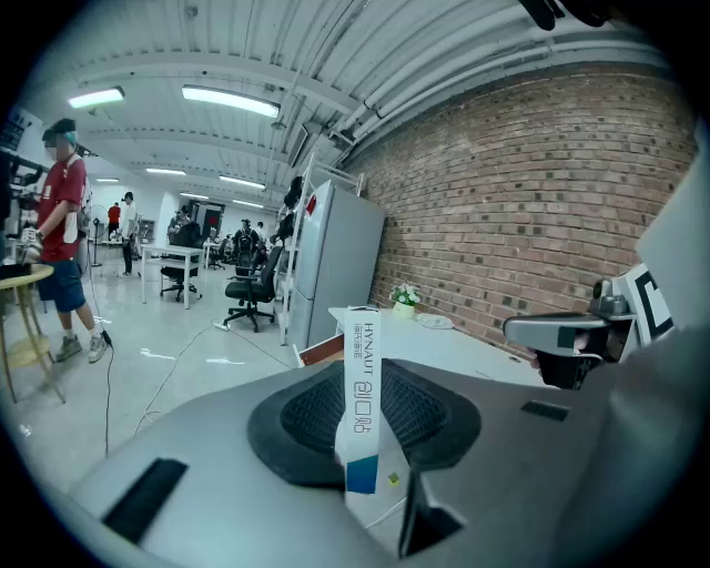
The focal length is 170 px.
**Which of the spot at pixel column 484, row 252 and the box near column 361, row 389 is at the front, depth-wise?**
The box near column 361, row 389 is closer.

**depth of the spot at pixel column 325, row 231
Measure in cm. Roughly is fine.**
Approximately 111 centimeters.

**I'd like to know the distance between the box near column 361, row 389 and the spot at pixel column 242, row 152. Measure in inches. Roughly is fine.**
approx 153 inches

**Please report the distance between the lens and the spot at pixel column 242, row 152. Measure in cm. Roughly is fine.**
Looks like 226 centimeters.

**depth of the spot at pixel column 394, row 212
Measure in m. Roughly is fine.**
The spot at pixel column 394, row 212 sits about 1.36 meters away.

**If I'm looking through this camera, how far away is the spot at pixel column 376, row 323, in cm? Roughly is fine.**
I'd estimate 11 centimeters.

